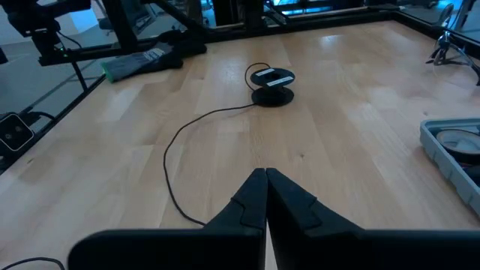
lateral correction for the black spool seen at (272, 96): right
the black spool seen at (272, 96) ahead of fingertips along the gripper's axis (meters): 0.27
